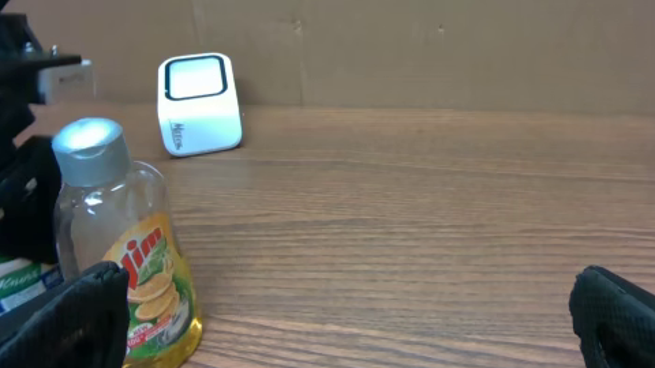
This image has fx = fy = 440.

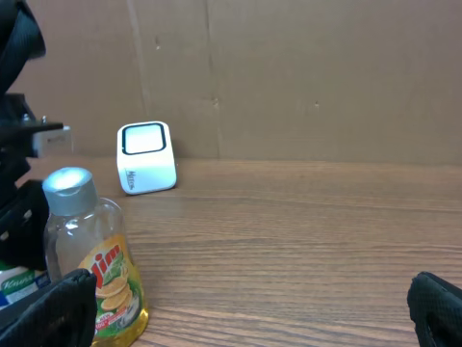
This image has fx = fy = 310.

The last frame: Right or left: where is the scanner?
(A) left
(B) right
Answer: (A) left
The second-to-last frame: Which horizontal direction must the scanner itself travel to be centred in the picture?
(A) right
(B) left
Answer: (A) right
